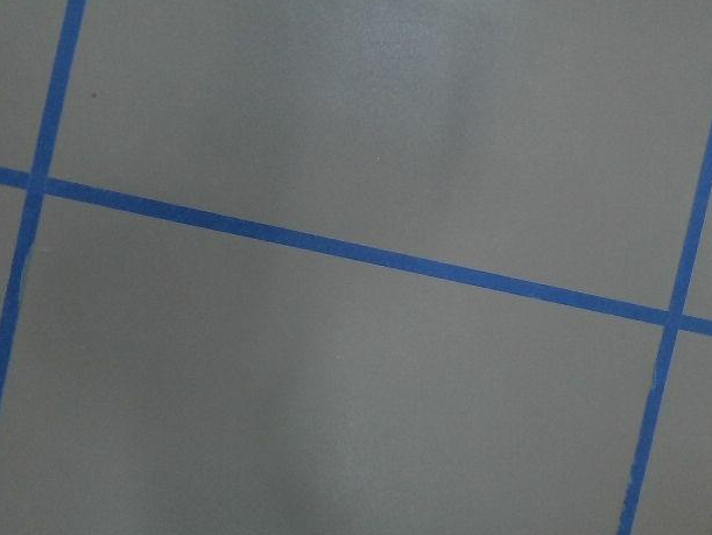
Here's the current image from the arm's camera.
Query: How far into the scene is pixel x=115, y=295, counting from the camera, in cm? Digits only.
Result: 32.0
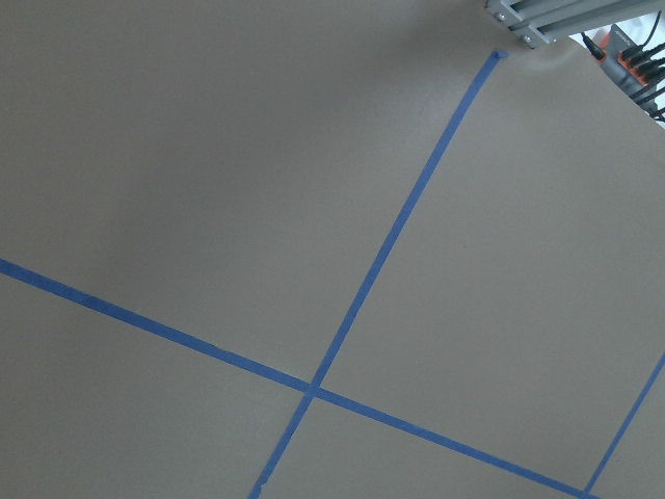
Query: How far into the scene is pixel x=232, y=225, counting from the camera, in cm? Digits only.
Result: 39.7
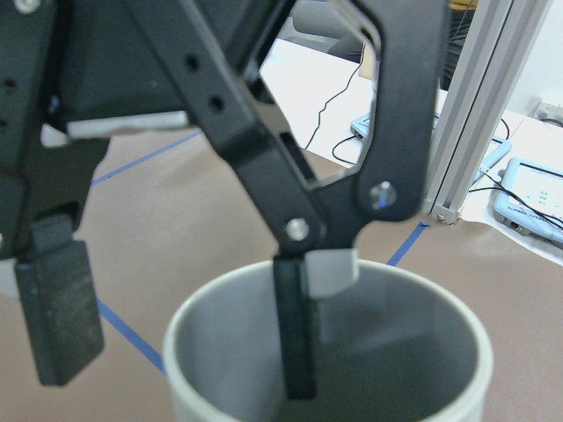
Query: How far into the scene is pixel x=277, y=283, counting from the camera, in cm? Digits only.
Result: 9.8
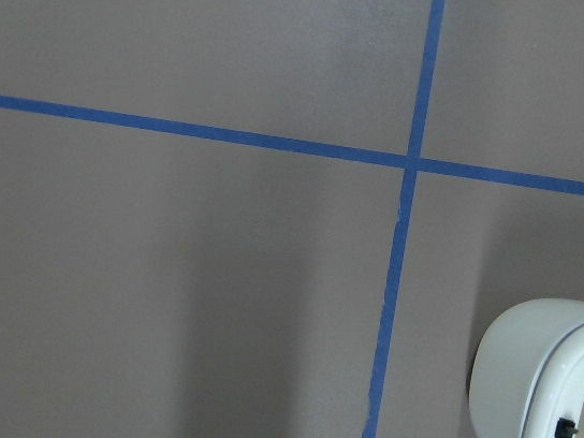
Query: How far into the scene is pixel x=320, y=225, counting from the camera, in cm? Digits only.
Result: 38.5
